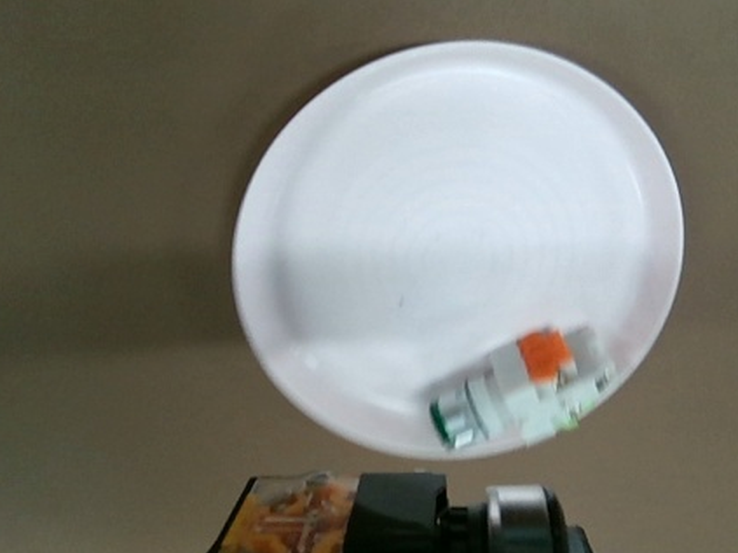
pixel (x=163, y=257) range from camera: 0.289 m
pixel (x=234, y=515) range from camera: 0.139 m
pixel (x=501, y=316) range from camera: 0.299 m
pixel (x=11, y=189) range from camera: 0.276 m
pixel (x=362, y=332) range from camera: 0.300 m
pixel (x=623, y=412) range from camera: 0.325 m
